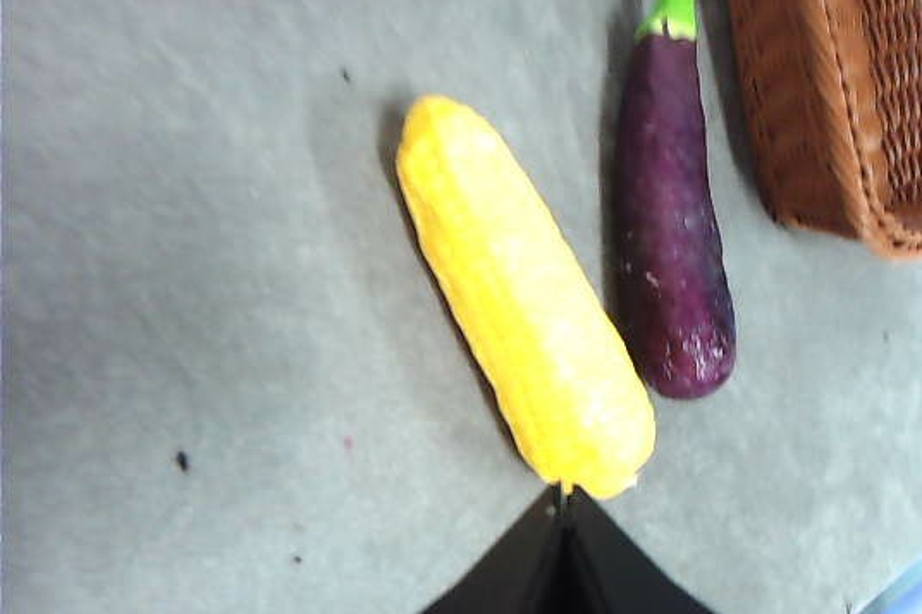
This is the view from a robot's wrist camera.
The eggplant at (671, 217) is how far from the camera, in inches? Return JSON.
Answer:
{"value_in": 11.3}
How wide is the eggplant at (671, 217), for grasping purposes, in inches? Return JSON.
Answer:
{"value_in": 1.5}
